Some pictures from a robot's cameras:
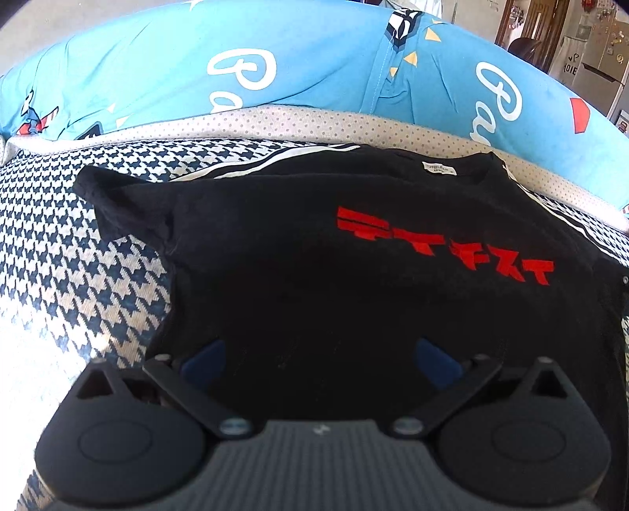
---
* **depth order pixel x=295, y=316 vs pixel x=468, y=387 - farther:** pixel x=295, y=316
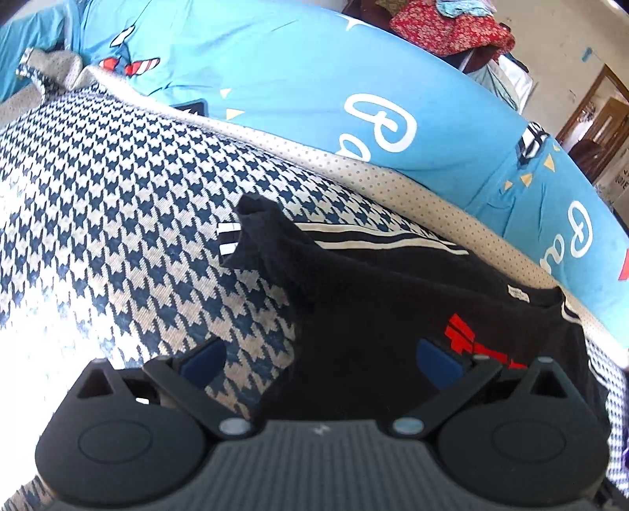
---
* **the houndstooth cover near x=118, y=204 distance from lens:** 20.5 cm
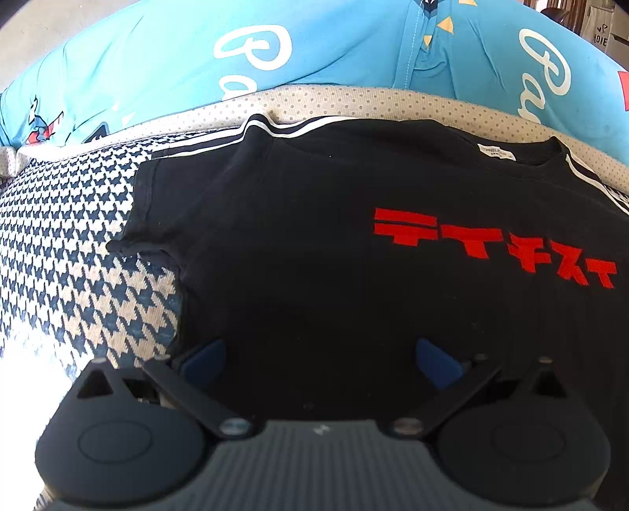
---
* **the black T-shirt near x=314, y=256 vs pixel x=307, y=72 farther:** pixel x=307, y=72
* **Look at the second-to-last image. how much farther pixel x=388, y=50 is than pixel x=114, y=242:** 6.3 cm
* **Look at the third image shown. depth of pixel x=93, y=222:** 20.0 cm
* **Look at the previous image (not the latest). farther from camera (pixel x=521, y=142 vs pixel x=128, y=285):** pixel x=521, y=142
